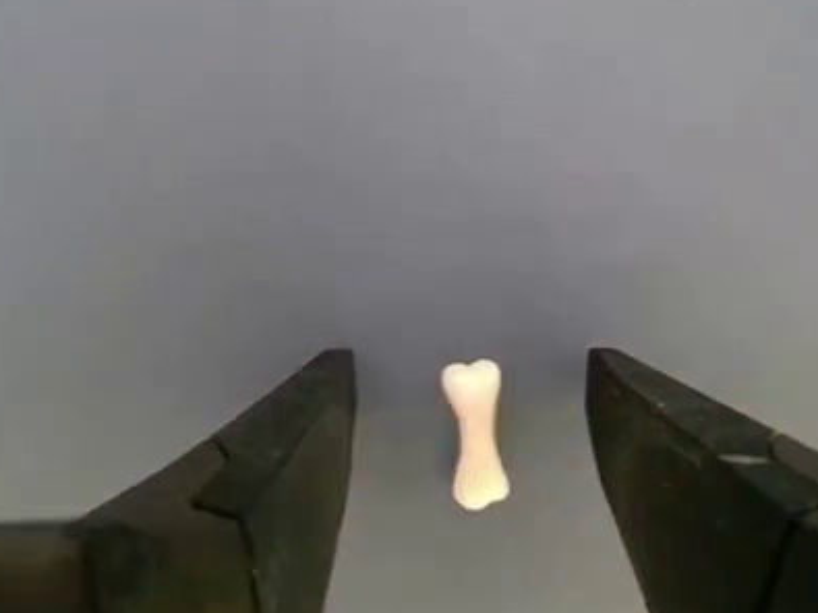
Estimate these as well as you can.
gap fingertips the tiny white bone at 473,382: 2mm.
